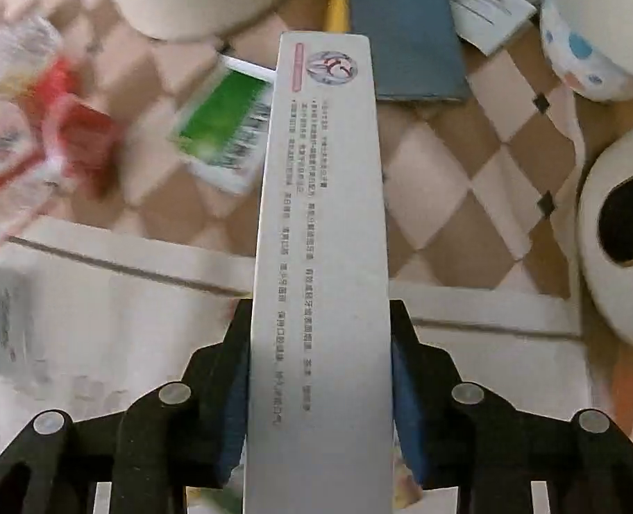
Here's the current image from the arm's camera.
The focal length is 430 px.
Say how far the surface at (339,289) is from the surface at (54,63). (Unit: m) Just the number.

0.319

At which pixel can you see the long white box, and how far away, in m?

(320,259), 0.112 m

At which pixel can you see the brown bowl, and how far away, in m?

no brown bowl in view

